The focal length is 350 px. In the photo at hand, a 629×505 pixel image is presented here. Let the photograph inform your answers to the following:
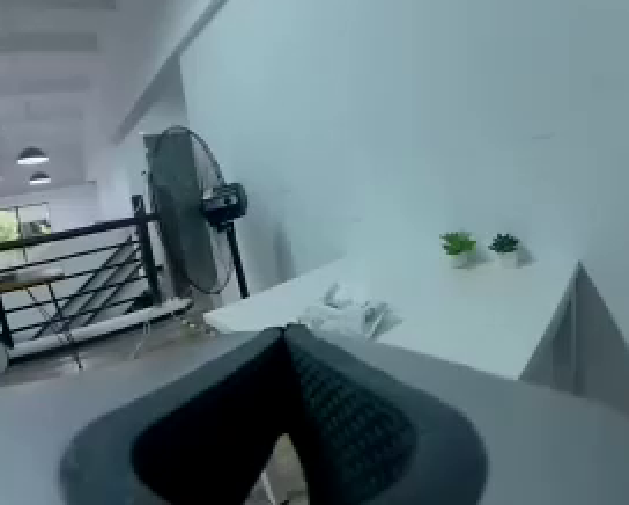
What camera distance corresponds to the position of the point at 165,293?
3737mm

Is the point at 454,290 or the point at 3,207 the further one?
the point at 3,207

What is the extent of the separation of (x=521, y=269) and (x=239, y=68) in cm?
149.1

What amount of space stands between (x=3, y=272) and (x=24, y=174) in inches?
119.98

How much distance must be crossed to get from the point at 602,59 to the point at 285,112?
3.716 feet

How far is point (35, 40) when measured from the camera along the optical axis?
3015 millimetres

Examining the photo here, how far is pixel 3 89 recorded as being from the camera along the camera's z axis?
3374 mm

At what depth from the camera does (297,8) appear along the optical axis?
3.735ft

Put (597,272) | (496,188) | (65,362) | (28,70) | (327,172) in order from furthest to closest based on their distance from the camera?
(28,70)
(65,362)
(327,172)
(496,188)
(597,272)

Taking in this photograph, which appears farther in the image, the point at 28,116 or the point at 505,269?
the point at 28,116

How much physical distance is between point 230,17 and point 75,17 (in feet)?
9.897

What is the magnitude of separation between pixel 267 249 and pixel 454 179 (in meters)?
1.076

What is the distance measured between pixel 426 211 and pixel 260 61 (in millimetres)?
1016

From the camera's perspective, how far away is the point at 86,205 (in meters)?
4.781

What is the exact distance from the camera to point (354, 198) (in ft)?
4.055

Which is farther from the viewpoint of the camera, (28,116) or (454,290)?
(28,116)

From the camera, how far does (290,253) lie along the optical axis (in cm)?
163.6

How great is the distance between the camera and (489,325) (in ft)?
2.054

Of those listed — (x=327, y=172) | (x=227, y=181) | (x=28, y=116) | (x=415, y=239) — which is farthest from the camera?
(x=28, y=116)

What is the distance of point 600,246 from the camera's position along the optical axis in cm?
70.4

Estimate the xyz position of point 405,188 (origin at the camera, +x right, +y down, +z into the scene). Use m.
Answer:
(0.285, -0.189, 1.064)

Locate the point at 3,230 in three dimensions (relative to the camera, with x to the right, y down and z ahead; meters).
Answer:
(-4.626, -0.055, 4.204)

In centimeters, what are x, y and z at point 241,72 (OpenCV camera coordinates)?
(-35.9, -87.0, 153.6)
